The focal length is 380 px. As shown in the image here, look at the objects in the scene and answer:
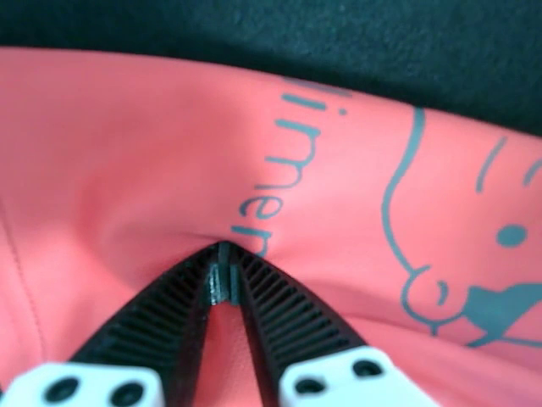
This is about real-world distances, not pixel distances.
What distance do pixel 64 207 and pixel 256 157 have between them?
6.2 cm

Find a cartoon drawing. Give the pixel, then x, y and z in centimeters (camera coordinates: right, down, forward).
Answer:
(457, 281), at (6.9, 2.9, 13.6)

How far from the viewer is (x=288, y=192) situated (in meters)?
0.12

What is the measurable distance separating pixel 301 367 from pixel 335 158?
6.6cm

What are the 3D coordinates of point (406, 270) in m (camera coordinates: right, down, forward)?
(0.050, 0.025, 0.135)

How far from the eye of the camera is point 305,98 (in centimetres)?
11.7

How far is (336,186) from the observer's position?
0.408ft

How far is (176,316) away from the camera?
94mm

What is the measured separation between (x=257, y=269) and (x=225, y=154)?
36 mm

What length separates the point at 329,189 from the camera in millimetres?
125

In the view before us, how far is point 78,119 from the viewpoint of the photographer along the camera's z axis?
0.379ft

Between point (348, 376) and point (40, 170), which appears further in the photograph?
point (40, 170)

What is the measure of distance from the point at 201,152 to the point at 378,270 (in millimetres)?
72

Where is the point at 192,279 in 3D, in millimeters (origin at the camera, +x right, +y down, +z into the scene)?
(-20, 23, 109)

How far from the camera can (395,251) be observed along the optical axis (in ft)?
0.43

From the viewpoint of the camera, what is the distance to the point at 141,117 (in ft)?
0.38

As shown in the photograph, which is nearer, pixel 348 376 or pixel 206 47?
pixel 348 376
